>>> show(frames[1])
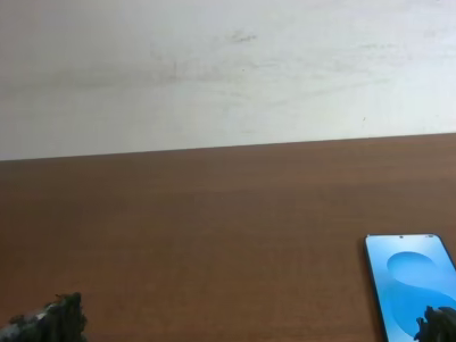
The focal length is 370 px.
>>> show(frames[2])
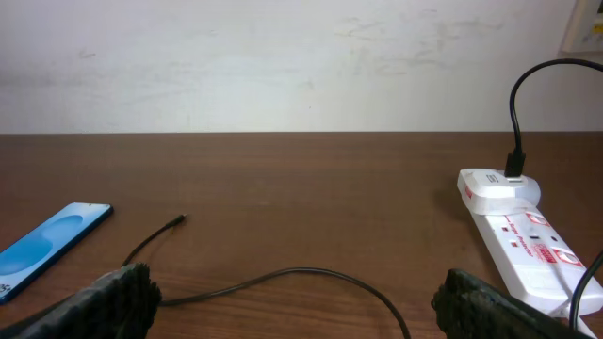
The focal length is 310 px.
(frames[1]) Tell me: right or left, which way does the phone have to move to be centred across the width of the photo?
left
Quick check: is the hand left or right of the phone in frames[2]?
right
